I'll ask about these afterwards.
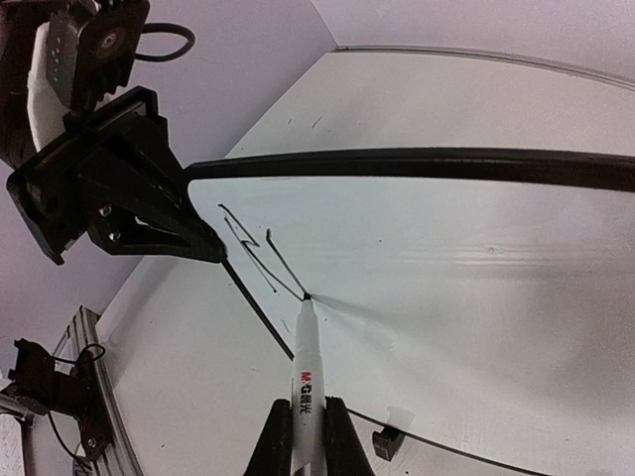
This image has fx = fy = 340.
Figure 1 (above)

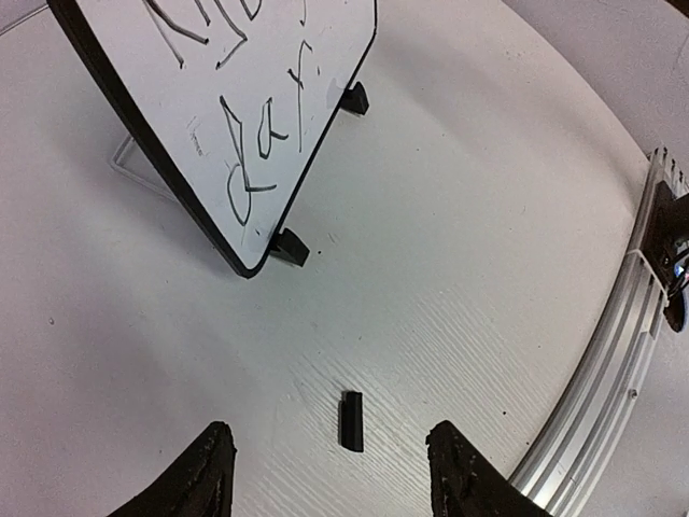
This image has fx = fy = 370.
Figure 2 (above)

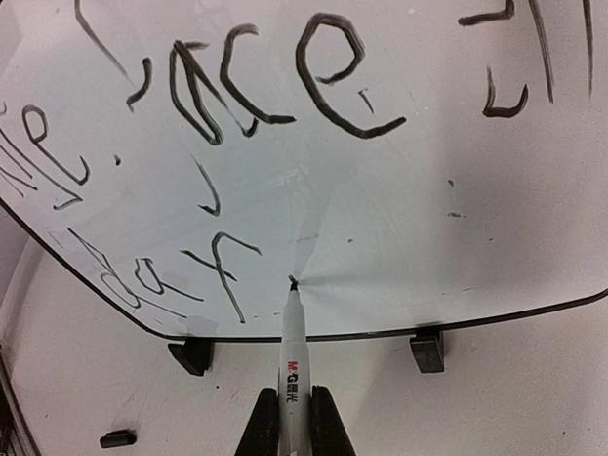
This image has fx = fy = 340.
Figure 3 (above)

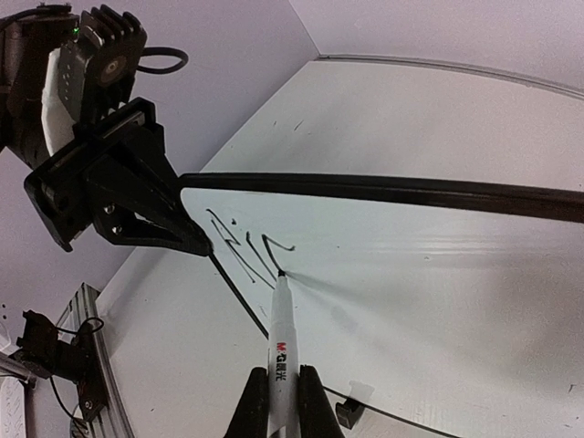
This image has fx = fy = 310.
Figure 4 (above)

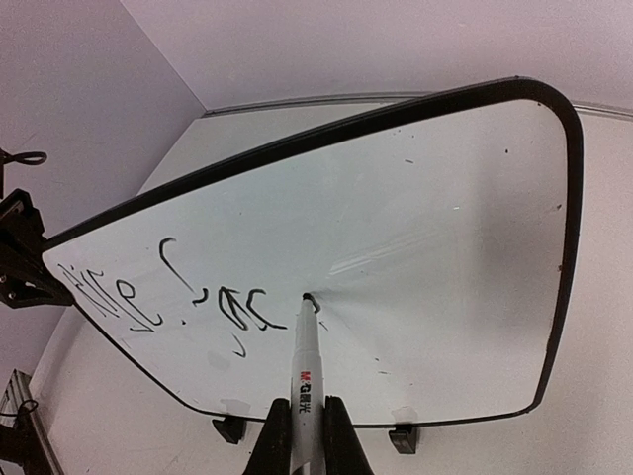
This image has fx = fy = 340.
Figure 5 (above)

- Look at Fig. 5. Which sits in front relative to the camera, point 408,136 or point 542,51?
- Point 408,136
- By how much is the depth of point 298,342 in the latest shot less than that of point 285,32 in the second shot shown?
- 45 millimeters
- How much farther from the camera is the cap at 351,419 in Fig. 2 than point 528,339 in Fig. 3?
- 78 millimeters
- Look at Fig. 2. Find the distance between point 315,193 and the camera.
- ~282 millimeters
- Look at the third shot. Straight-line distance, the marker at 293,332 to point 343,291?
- ~36 millimeters
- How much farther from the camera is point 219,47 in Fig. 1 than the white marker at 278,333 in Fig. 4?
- 417 millimeters
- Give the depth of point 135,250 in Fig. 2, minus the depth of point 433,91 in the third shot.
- 165 millimeters
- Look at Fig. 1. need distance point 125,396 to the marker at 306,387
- ~440 millimeters
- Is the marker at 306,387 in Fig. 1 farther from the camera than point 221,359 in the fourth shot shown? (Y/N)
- N
